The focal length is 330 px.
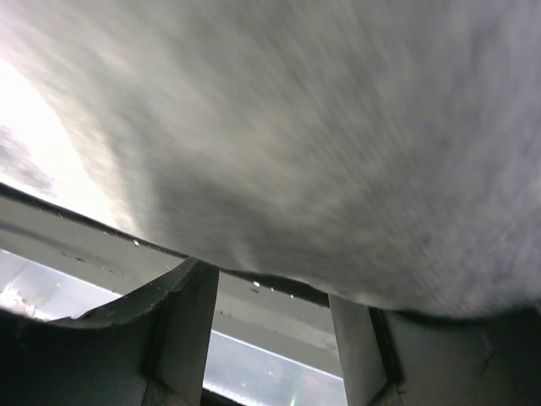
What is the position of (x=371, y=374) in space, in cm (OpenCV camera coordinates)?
(2.3, 4.0, 7.8)

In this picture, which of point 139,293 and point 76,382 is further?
point 139,293

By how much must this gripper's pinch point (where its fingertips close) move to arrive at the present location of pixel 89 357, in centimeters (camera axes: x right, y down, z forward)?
(-2.7, 0.4, -9.8)

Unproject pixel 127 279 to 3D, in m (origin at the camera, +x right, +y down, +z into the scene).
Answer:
(-0.126, 0.062, 0.282)

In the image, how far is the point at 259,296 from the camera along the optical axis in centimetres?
21.3

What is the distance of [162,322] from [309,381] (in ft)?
0.984

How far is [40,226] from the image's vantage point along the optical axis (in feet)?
0.850

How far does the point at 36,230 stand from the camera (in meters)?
0.269

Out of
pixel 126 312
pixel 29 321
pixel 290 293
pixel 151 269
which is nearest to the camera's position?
pixel 29 321

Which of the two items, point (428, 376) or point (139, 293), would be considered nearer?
point (428, 376)

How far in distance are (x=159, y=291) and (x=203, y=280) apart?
0.082ft

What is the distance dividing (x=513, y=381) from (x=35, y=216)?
0.297 metres

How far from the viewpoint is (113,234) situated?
222 mm

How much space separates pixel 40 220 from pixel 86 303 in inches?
8.06

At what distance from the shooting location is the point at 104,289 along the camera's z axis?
1.082 feet

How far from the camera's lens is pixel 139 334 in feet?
0.202

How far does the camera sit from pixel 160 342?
0.073m

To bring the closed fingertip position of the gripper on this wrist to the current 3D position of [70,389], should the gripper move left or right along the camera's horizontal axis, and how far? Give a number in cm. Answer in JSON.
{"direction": "left", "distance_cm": 2.7}

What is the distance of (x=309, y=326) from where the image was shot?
221 mm

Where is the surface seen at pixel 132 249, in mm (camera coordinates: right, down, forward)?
(-98, 29, 229)

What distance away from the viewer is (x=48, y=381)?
0.140 feet

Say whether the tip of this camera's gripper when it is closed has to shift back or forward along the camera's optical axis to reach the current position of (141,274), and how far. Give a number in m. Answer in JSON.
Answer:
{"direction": "forward", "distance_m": 0.109}

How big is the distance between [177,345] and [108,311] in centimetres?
2.1

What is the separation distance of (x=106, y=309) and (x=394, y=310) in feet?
0.219

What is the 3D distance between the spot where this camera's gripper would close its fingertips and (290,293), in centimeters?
6.1

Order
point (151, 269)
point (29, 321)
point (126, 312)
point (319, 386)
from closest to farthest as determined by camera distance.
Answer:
point (29, 321)
point (126, 312)
point (151, 269)
point (319, 386)

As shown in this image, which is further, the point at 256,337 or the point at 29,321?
the point at 256,337
